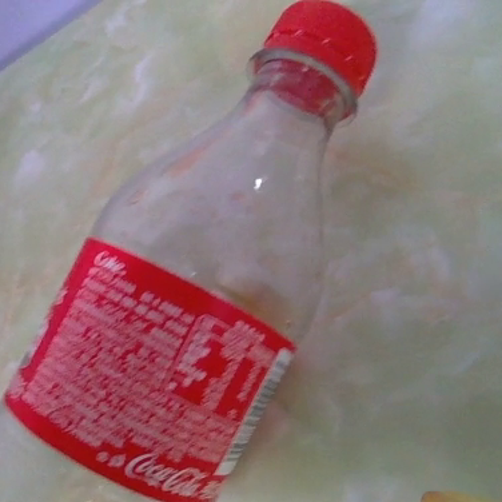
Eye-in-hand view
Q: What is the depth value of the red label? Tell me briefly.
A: The camera sees the red label at a depth of 11.2 centimeters.
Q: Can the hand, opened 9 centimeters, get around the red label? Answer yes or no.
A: Yes
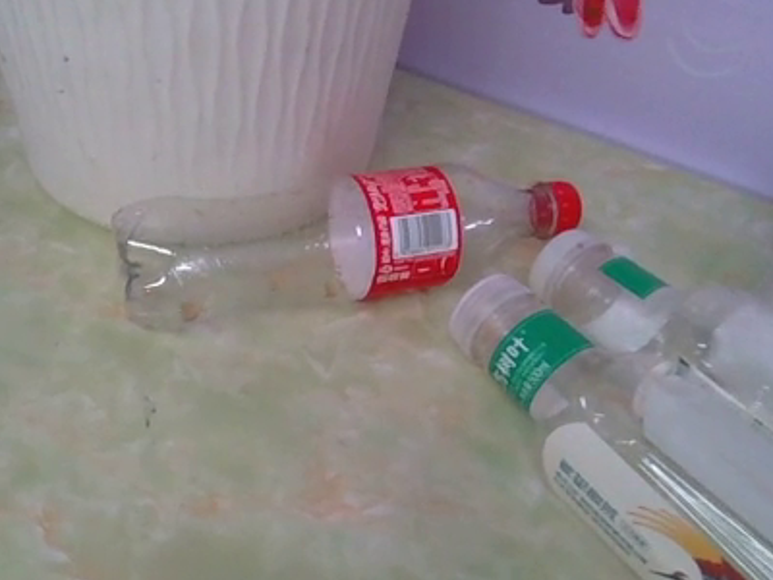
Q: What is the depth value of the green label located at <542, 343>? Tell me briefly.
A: The camera sees the green label located at <542, 343> at a depth of 31.7 centimeters.
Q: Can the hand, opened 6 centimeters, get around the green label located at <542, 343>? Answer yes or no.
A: Yes
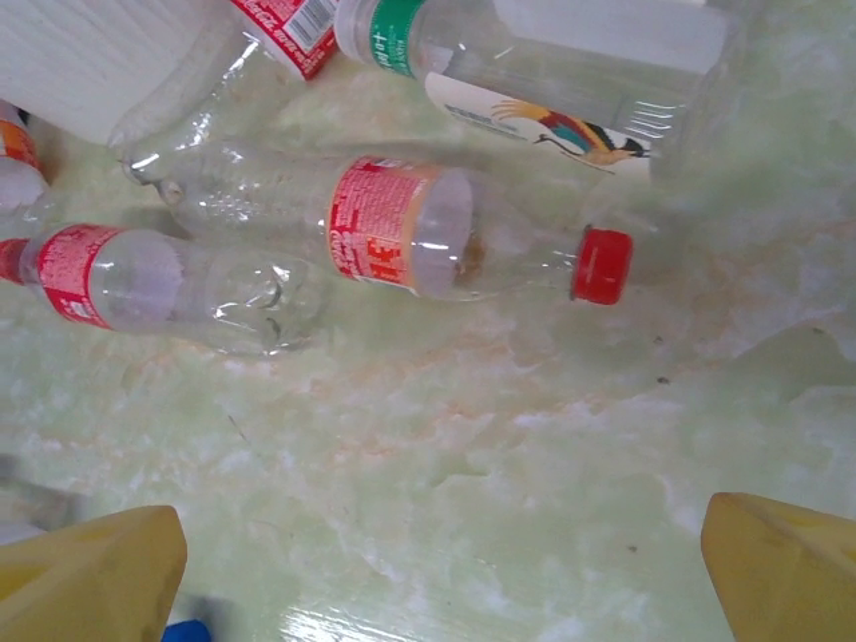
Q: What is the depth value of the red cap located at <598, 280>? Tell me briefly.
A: The camera sees the red cap located at <598, 280> at a depth of 20.1 centimeters.
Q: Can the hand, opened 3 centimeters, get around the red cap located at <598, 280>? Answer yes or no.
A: Yes
